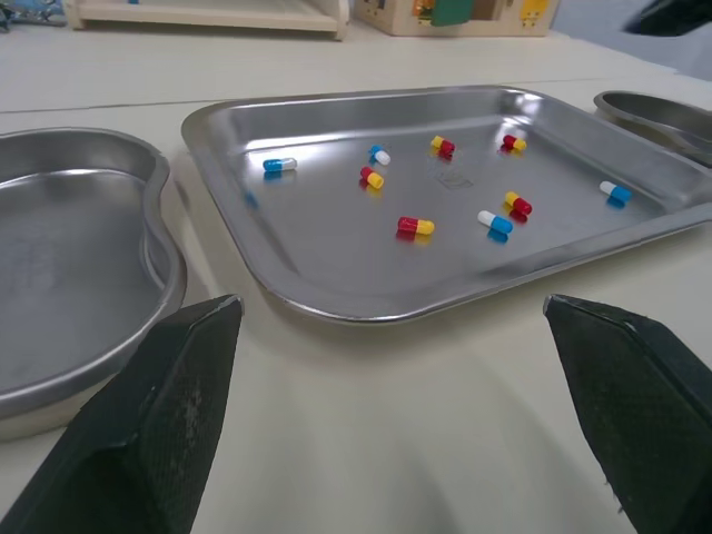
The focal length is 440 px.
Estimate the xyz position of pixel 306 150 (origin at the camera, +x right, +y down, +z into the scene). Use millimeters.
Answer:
(-37, -80, 298)

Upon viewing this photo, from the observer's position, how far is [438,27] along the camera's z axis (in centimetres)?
62.3

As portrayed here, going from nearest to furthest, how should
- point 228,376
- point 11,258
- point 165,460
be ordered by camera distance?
1. point 165,460
2. point 228,376
3. point 11,258

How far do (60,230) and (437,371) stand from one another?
17.7 cm

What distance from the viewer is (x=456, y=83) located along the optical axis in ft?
1.483

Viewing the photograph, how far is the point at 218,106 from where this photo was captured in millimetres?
275

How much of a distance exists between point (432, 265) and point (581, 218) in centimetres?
11.8

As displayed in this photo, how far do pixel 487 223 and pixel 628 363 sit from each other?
18.2 centimetres

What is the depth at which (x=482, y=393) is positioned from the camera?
6.19 inches

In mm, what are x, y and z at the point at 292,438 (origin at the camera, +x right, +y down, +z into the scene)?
(-21, 53, 135)

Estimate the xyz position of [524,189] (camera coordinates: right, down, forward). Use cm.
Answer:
(10.9, -5.2, 29.0)

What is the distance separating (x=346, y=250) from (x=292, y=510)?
123mm

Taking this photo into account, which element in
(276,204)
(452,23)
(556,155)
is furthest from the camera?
(452,23)

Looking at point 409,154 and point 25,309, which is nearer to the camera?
point 25,309

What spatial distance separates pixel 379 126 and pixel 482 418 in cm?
25.2

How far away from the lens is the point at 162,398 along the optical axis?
6.1 centimetres

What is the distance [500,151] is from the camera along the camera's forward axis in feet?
1.101

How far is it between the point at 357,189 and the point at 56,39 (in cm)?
38.2

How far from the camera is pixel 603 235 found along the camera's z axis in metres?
0.207

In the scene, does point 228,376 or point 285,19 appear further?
point 285,19

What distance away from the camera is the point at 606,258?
23.6 centimetres

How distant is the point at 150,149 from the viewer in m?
0.226

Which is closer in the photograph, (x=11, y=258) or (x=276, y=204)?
(x=11, y=258)
